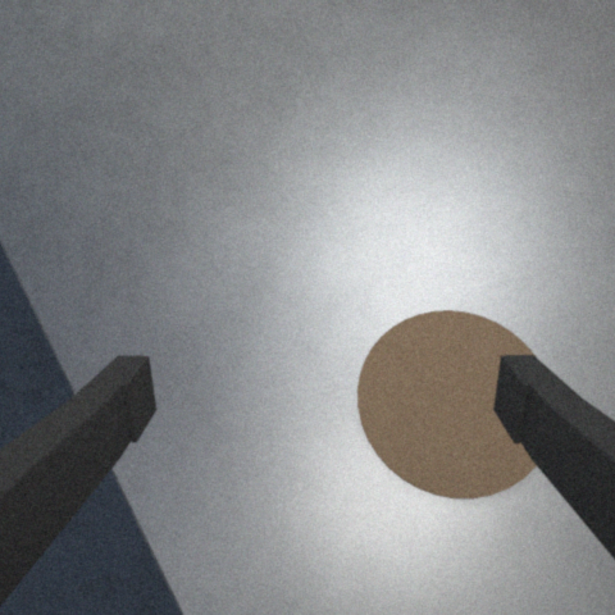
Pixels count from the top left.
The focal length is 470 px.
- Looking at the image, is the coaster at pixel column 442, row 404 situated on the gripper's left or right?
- right
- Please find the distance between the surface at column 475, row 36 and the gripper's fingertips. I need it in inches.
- Close to 14.3 in.
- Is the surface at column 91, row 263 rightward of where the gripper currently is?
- Nope
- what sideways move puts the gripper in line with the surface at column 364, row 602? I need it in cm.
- Looks like 2.1 cm to the right.
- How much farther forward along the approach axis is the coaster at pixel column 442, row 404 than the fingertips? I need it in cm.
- Roughly 9.3 cm ahead of the tips.
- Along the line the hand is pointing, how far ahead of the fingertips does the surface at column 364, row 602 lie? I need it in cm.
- About 3.2 cm, forward only.
